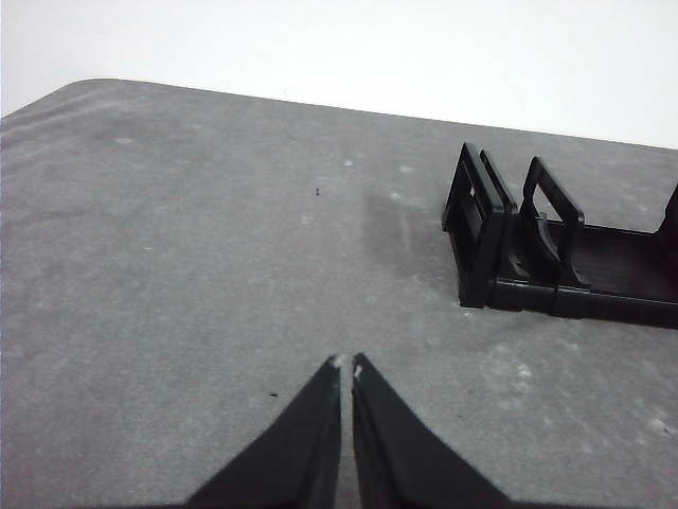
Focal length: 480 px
Prompt: 17 cm: is pixel (69,454) farther than that from the camera? (Y/N)
Response: Y

Prompt: Q: distance between pixel (536,322) and pixel (100,349) in cm?
Response: About 27.7 cm

Prompt: Determine whether pixel (183,397) is positioned at a distance of less than 40 cm from the camera. (Y/N)
Response: Y

Prompt: Checking: how far is pixel (100,349) from my camera right now in cm?
Response: About 26.8 cm

Prompt: In terms of distance to the camera, which is greater: pixel (536,322) or pixel (212,160)?
Response: Pixel (212,160)

Prompt: Pixel (571,456) — depth in cm?
Response: About 24.6 cm

